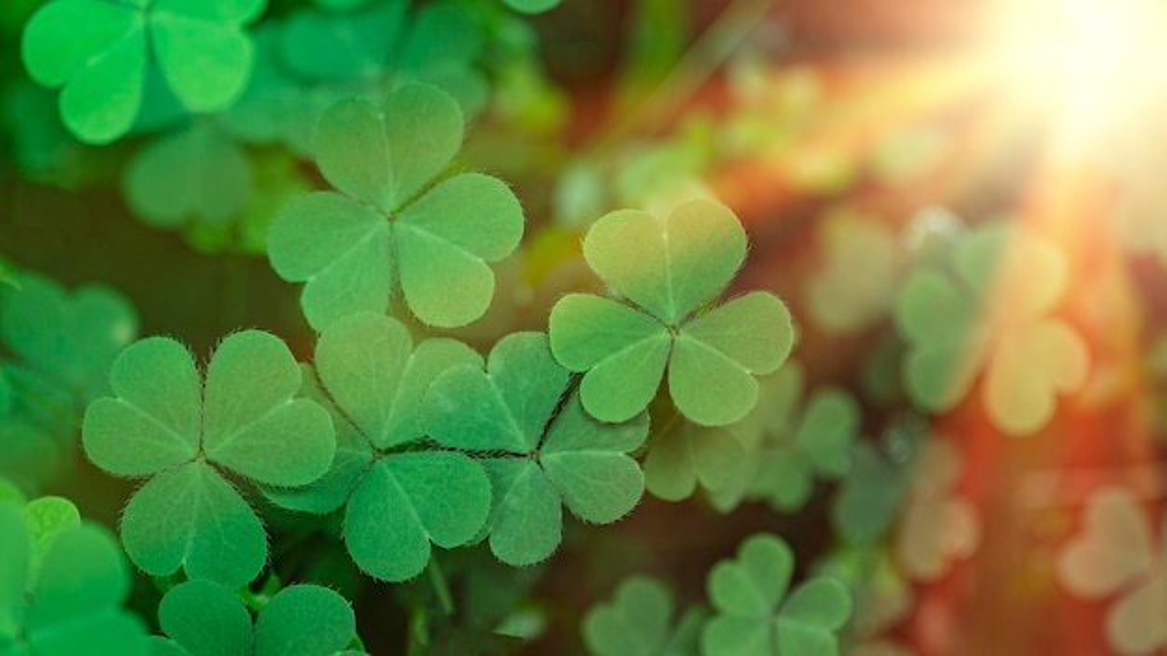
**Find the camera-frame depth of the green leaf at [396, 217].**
0.20 metres

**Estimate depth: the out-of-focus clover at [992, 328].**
0.24 metres

